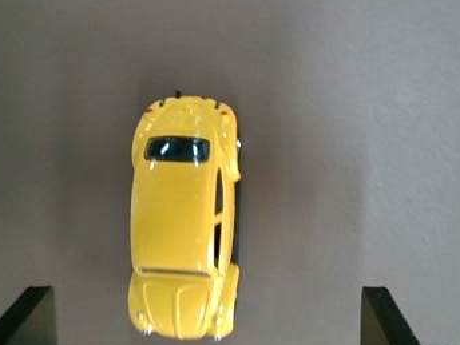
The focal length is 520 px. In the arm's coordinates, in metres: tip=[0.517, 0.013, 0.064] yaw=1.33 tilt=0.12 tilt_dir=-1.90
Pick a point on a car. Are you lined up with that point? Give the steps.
Car: pixel (186, 222)
Spot straight below the gripper: (235, 234)
Offset right in the picture ≈ -0.015 m
Offset up in the picture ≈ 0.012 m
Picture right, in the arm's axes = (cos(yaw), sin(yaw)) = (cos(1.33), sin(1.33)) = (0.238, 0.971)
Picture up, in the arm's axes = (-sin(yaw), cos(yaw)) = (-0.971, 0.238)
Move = offset right × picture right + offset up × picture up = -0.015 × (0.238, 0.971) + 0.012 × (-0.971, 0.238) = (-0.015, -0.012) m
Target = tip + move = (0.517, 0.013) + (-0.015, -0.012) = (0.502, 0.001) m
Length of the move = √((-0.015)² + (-0.012)²) = 0.019 m
Lined up (within 0.02 m)? 0.019 < 0.02, so yes
